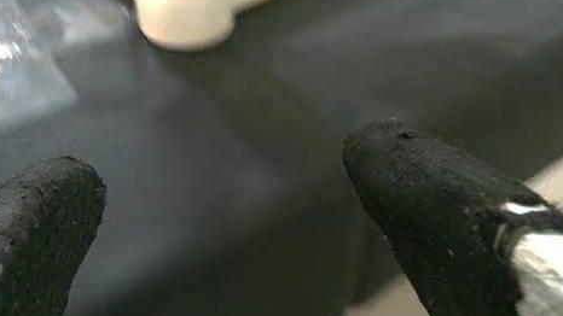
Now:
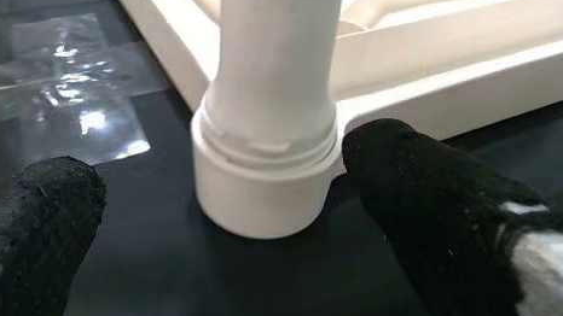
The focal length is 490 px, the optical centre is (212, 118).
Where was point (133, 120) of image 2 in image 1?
[59, 75]
